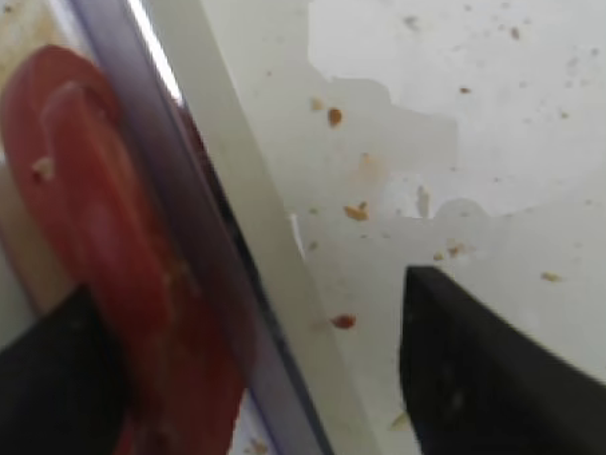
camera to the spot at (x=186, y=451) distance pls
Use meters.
0.124
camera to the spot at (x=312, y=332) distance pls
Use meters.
0.174
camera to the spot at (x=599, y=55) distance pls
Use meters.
0.154
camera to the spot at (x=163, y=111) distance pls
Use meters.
0.153
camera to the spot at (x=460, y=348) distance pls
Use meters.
0.093
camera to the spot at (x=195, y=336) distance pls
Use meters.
0.130
